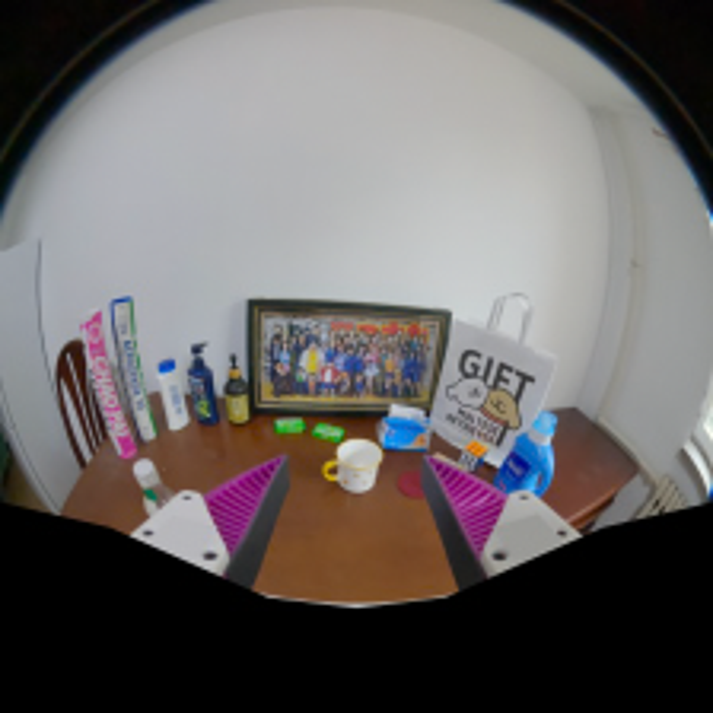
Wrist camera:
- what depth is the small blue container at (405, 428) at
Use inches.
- The depth is 27.9 inches.
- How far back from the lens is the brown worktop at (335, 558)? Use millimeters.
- It's 395 millimeters away.
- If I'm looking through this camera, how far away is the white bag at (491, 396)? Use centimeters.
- 64.2 centimeters.
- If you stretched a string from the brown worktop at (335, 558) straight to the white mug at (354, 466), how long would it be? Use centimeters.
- It's about 19.3 centimeters.
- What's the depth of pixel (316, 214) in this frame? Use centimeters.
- About 71.3 centimeters.
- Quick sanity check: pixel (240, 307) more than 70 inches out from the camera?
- nope
